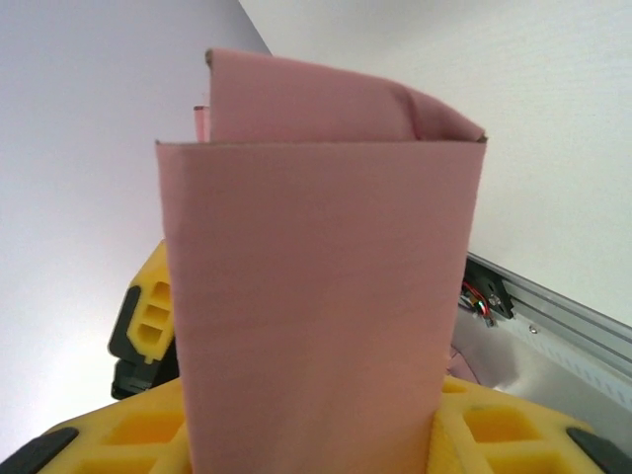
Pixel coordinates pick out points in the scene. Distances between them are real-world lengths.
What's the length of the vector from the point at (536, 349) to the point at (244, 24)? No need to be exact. Just about 66 centimeters.
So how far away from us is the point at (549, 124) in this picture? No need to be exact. It's 22 centimeters away.
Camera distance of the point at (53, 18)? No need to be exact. 57 centimeters from the camera.
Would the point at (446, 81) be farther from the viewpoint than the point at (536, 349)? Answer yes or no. No.
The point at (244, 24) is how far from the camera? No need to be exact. Estimated at 66 centimeters.
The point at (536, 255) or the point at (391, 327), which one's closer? That's the point at (391, 327).
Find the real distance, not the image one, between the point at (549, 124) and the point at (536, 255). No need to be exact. It comes to 14 centimeters.
